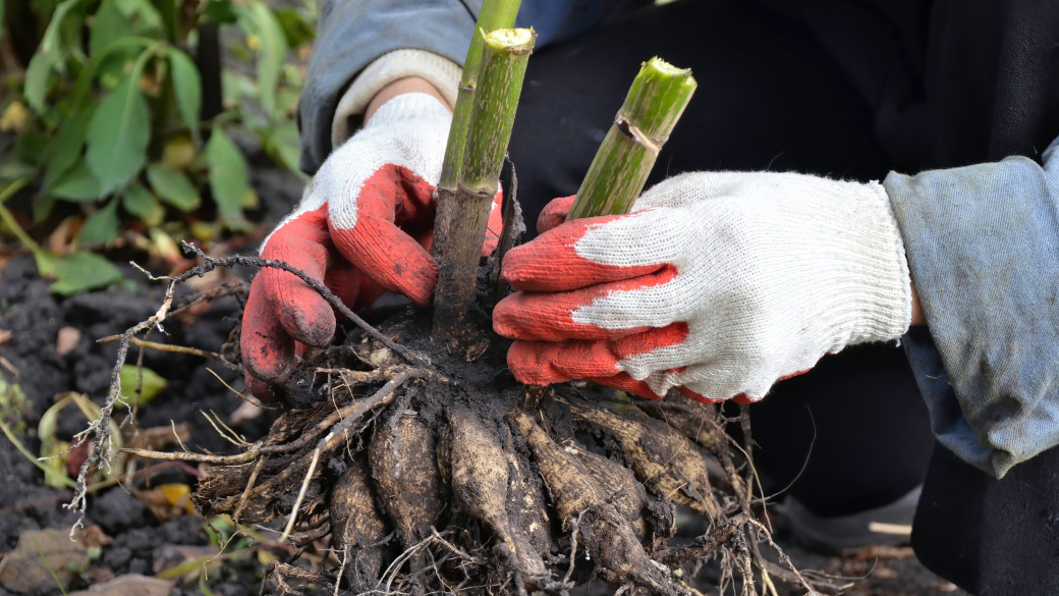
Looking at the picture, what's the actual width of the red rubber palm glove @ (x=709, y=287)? 0.094 metres.
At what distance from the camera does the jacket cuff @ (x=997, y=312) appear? 0.509 metres.
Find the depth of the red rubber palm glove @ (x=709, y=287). 0.501 metres.
